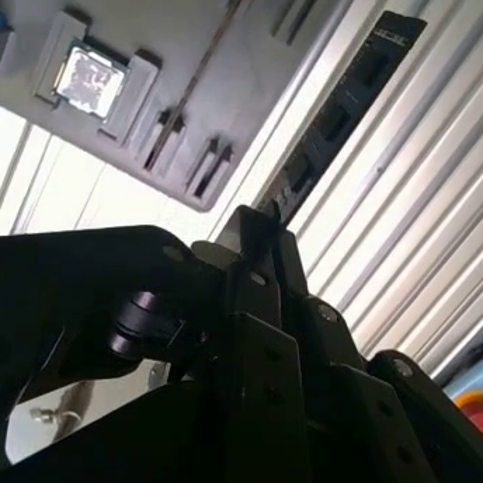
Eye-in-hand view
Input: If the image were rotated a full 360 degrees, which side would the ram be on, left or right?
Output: right
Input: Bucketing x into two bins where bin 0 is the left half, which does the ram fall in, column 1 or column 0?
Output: column 1
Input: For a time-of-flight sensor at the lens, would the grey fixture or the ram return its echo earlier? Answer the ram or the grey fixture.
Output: the ram
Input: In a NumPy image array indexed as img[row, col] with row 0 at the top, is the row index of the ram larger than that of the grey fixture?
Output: yes
